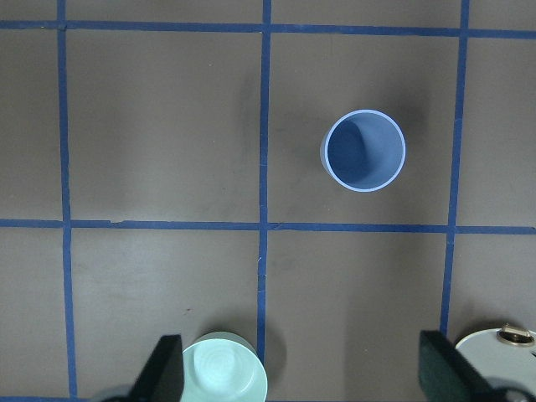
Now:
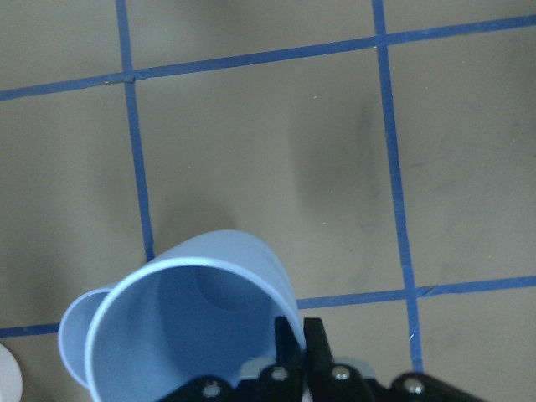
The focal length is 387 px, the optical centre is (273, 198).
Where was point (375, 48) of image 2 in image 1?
[261, 33]
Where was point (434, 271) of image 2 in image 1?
[283, 212]
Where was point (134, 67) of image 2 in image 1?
[67, 18]
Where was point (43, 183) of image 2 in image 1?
out of view
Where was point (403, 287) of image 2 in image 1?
[258, 221]
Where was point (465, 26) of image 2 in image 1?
[330, 27]
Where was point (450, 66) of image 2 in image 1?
[315, 57]
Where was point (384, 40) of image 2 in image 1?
[269, 28]
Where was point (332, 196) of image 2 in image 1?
[213, 145]
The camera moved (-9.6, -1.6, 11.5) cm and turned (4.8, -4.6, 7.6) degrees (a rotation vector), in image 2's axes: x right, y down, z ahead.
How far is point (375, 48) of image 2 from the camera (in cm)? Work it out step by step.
In image 1: (261, 33)
Lens distortion: small
With the camera's turn undone = (261, 33) rotated by (-4.8, 4.6, -7.6) degrees = (273, 71)
Disparity in x = 273 − 375 = -102 px
Pixels from centre = 273 − 273 = 0 px
Depth = (focal length × move right − pixels from centre × move ahead) / disparity = (387 × (-9.6) − 0 × 11.5) / (-102) = (-3715.2 − 0) / (-102) = -3715.2 / (-102) = 36.4 cm
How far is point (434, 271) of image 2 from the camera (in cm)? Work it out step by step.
In image 1: (283, 212)
Lens distortion: small
With the camera's turn undone = (283, 212) rotated by (-4.8, 4.6, -7.6) degrees = (318, 241)
Disparity in x = 318 − 434 = -116 px
Pixels from centre = 318 − 273 = 45 px
Depth = (focal length × move right − pixels from centre × move ahead) / disparity = (387 × (-9.6) − 45 × 11.5) / (-116) = (-3715.2 − 517.5) / (-116) = -4232.7 / (-116) = 36.5 cm
